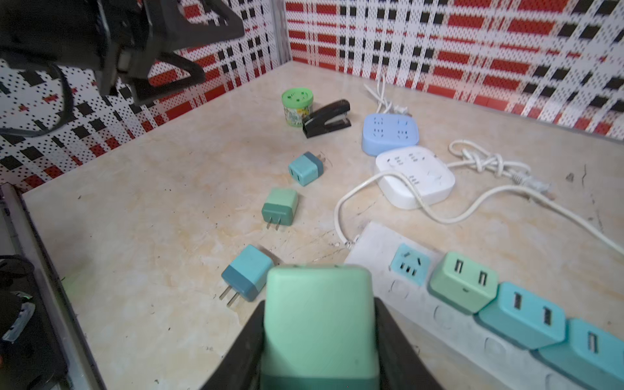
Distance of the surface at (286, 127) from the lens? Tell me briefly. From the viewpoint of this photo, the surface at (286, 127) is 0.482 meters away.
Would you say the surface at (362, 366) is behind the surface at (75, 211), depth-wise, from the camera's view? No.
What is the distance between the camera and the surface at (295, 345)? Tell me briefly. The camera is separated from the surface at (295, 345) by 0.075 meters.
How far back from the lens is the surface at (387, 345)? Tell me briefly. The distance from the camera to the surface at (387, 345) is 0.069 meters.
